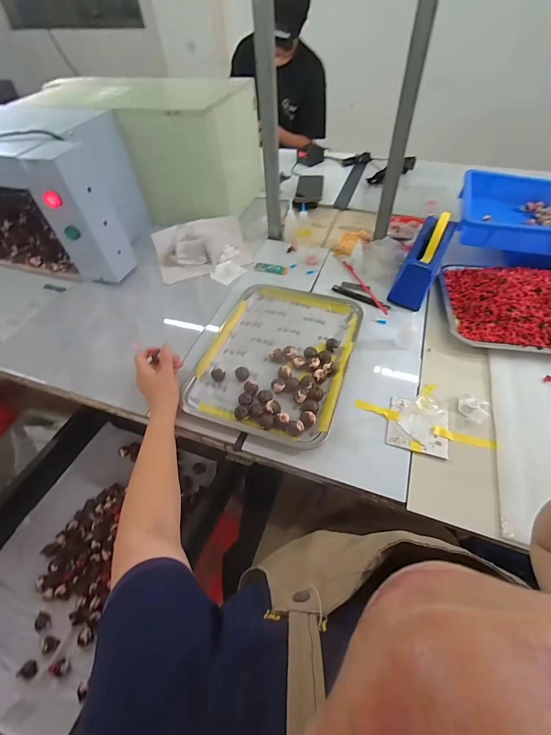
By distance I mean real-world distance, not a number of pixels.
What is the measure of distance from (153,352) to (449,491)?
51.2 cm

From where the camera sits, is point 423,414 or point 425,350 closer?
point 423,414

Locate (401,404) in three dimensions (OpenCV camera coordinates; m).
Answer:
(0.210, 0.062, 0.548)

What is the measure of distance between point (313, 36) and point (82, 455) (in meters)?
1.89

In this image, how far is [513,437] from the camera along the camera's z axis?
50.7cm

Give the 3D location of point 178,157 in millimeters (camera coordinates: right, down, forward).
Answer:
(-241, -525, 819)

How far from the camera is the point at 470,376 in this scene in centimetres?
58.4

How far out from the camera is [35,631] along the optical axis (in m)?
0.62

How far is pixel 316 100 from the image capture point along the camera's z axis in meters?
1.40

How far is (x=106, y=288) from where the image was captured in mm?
798

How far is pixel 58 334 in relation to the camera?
716 mm

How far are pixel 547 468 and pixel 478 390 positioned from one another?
14.7 cm

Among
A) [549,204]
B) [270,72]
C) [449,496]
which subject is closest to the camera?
[449,496]

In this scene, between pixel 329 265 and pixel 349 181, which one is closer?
pixel 329 265

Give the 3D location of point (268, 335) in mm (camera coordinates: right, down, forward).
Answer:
(-14, -65, 663)

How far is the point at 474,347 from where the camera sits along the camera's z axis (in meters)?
0.61

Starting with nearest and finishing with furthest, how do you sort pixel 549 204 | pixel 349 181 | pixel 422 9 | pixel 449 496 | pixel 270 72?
pixel 449 496 → pixel 422 9 → pixel 270 72 → pixel 549 204 → pixel 349 181

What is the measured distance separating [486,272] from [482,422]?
356 millimetres

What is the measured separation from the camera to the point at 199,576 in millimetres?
790

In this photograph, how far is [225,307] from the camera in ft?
2.37

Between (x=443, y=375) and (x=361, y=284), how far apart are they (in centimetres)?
27.6

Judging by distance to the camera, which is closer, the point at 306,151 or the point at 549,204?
the point at 549,204

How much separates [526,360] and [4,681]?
108.6 cm
